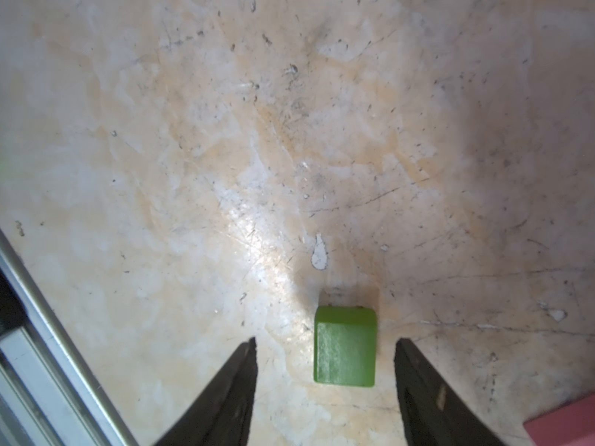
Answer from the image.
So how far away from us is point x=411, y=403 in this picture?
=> Point x=411, y=403 sits about 0.080 m away.
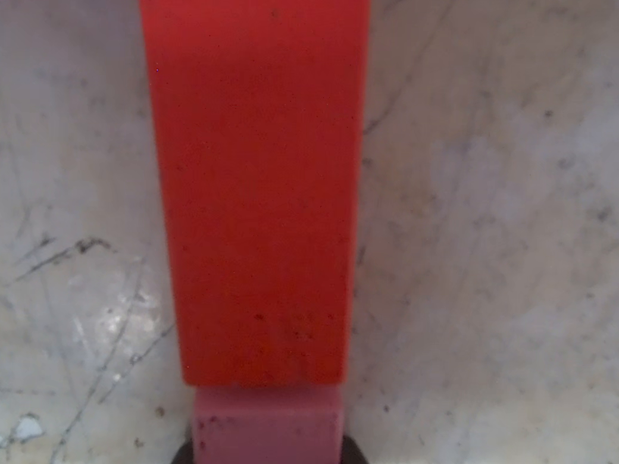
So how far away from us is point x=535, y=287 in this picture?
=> Point x=535, y=287 sits about 0.090 m away.
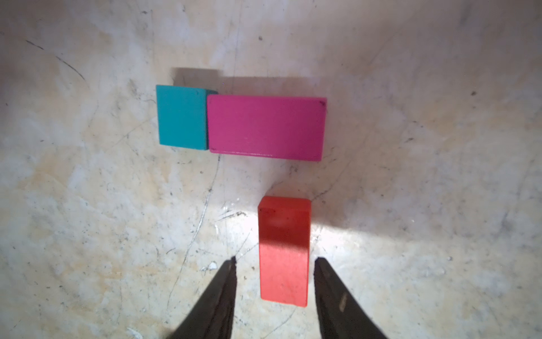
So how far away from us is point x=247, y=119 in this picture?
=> Point x=247, y=119 sits about 0.098 m away.
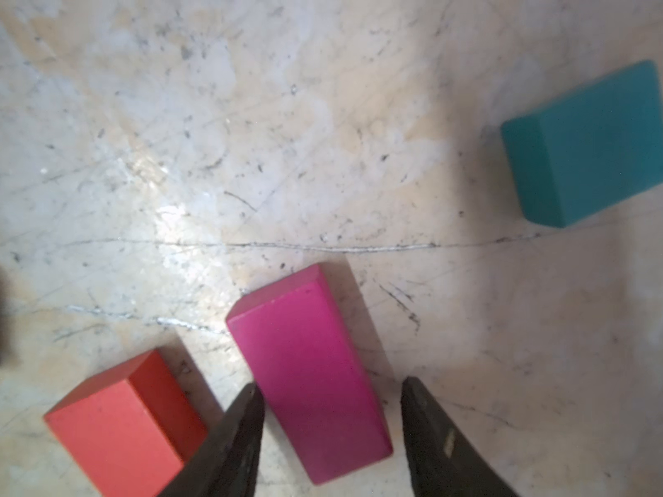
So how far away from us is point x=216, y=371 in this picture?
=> Point x=216, y=371 sits about 0.096 m away.
